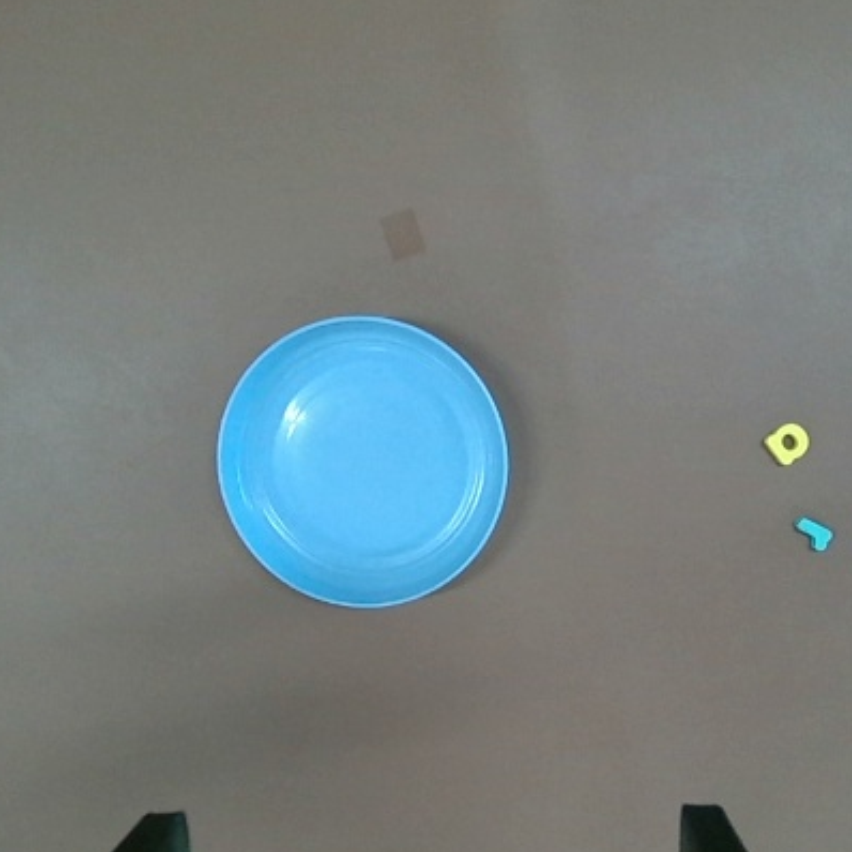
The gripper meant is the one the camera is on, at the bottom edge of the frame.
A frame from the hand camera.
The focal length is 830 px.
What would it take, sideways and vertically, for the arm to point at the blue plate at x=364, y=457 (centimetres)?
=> left 7.9; up 6.6
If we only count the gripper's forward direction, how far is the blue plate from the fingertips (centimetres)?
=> 42.2
